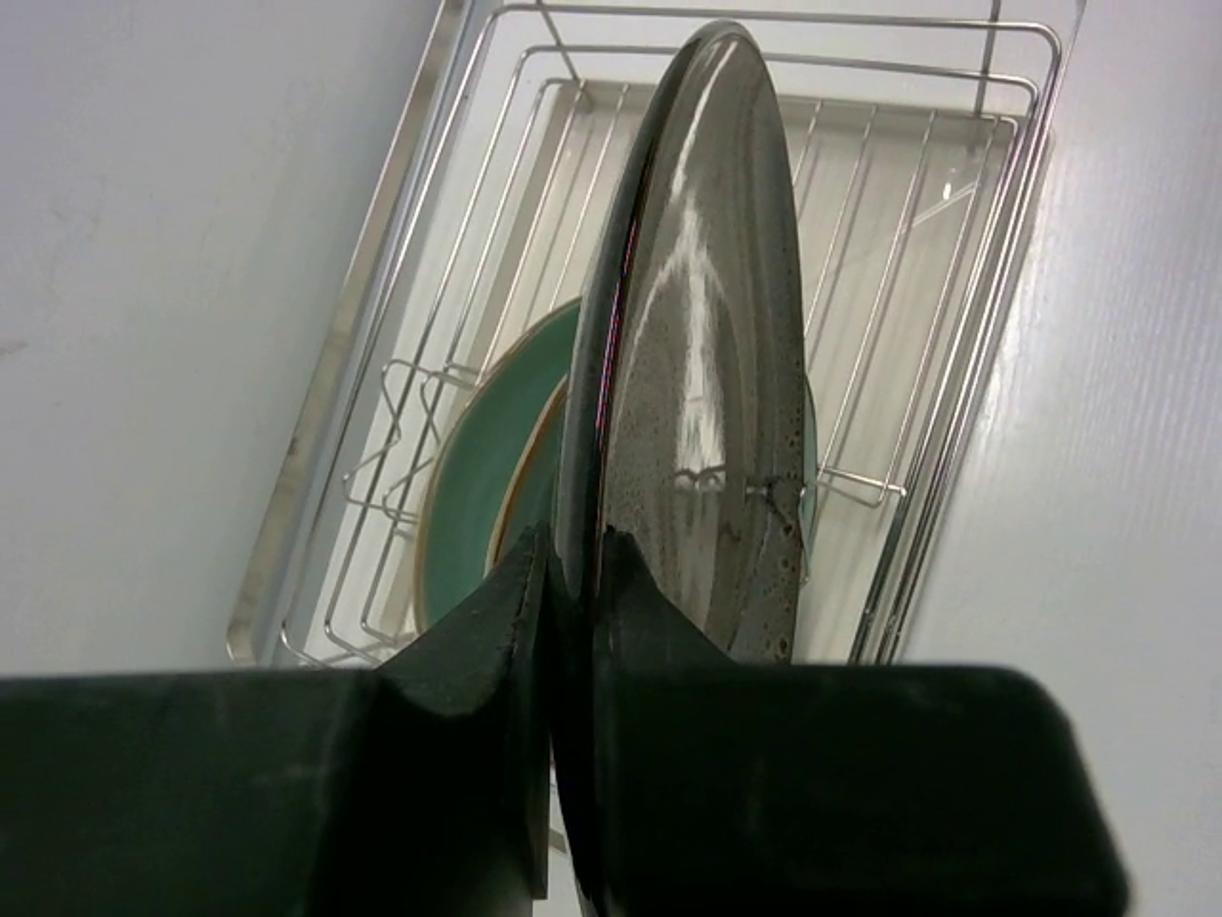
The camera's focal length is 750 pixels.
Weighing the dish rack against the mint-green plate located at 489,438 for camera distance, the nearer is the mint-green plate.
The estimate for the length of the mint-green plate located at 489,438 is 11.3 cm.
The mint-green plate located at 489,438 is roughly 2.5 cm across.
